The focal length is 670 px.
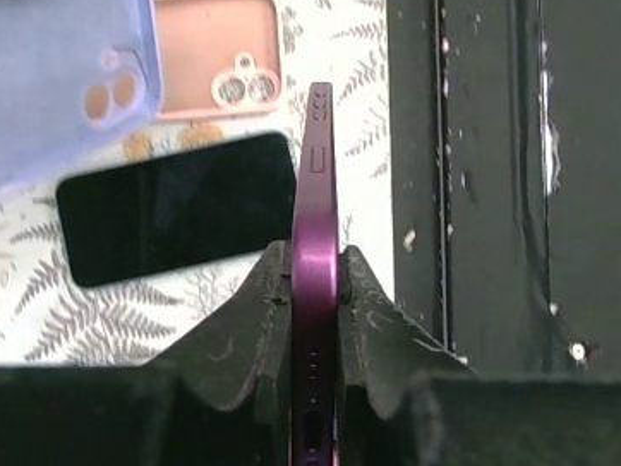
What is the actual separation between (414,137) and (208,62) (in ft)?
0.440

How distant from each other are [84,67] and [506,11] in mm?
257

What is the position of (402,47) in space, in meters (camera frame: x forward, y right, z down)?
(0.406, 0.057, -0.115)

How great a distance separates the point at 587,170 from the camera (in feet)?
1.328

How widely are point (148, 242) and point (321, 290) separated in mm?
311

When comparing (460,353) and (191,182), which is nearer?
(460,353)

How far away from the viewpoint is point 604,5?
40.0cm

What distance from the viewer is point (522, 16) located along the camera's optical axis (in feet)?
1.319

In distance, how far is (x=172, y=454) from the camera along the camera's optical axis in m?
0.047

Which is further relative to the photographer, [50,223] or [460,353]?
[50,223]

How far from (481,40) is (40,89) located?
0.263 metres

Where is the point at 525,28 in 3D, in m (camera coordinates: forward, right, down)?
(0.402, 0.134, -0.127)

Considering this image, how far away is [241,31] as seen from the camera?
40.1 centimetres

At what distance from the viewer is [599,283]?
407 mm

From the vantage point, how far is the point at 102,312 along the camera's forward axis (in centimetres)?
41.3

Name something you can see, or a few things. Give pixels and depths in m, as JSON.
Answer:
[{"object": "pink case", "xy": [222, 53], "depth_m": 0.402}, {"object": "black phone", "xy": [175, 208], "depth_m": 0.402}, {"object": "purple phone", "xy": [316, 185], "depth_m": 0.128}]

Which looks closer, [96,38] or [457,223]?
[96,38]

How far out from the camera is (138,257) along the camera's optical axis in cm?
40.3
